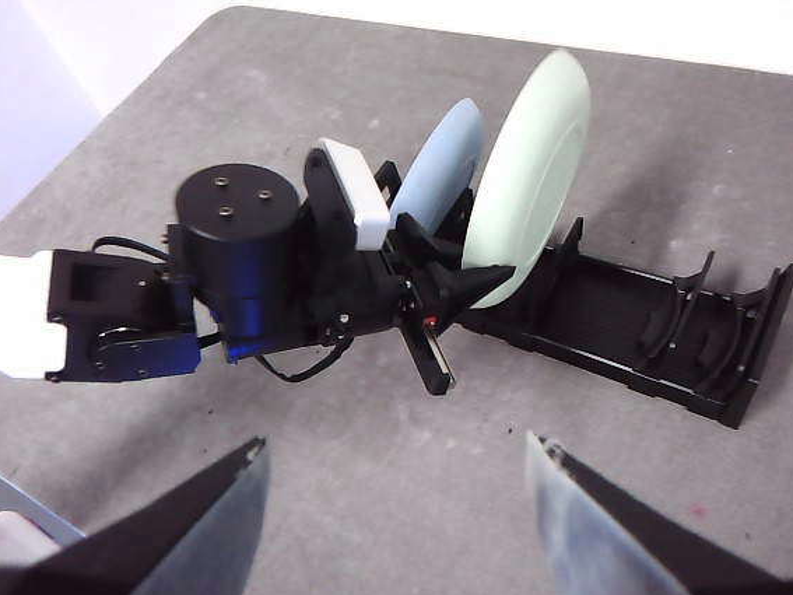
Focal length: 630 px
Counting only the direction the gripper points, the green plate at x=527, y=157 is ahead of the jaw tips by two hundred eighty-two millimetres.
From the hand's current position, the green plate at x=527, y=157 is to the right.
